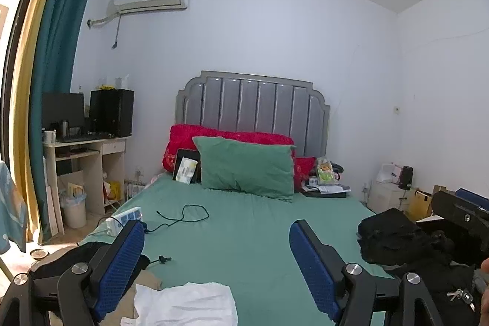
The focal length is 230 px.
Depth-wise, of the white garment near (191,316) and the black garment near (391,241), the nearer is the white garment.
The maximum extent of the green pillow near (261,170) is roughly 62.4 cm.
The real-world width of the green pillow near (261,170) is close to 32.3 cm.
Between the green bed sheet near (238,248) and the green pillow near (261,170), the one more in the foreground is the green bed sheet.
